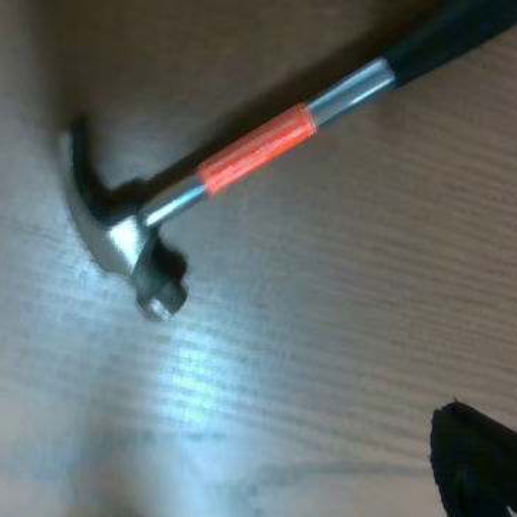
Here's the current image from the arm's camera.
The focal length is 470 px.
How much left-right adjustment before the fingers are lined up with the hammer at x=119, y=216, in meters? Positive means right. -0.026
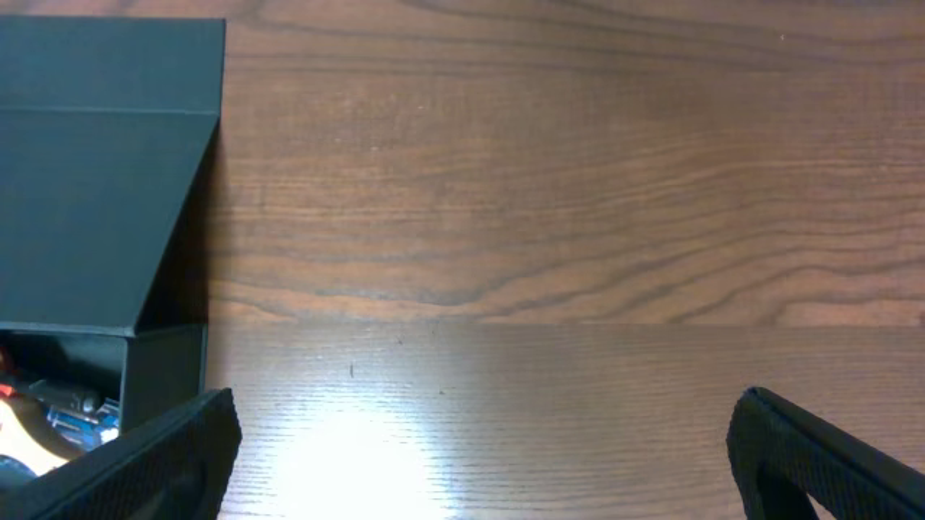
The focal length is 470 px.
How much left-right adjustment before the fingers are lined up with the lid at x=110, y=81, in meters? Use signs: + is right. -0.287
